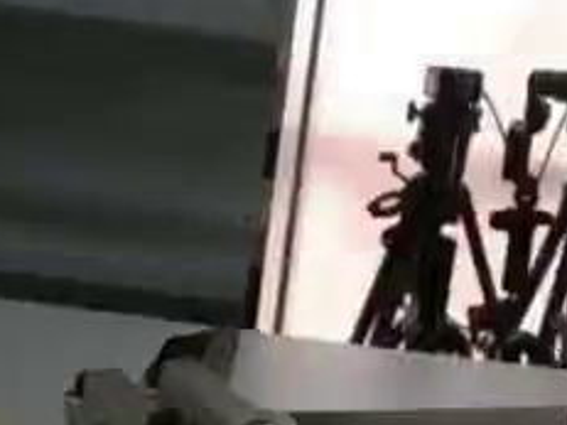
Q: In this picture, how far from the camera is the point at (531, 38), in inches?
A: It's roughly 63 inches from the lens.
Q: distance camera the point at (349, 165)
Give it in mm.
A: It's about 1569 millimetres away.
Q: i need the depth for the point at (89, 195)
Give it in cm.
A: It's roughly 152 centimetres from the lens.
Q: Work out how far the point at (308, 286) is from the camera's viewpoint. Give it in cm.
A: Somewhere near 161 centimetres.
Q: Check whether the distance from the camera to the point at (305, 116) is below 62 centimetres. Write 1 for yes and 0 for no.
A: 0
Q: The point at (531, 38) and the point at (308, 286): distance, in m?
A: 0.67 metres or so.
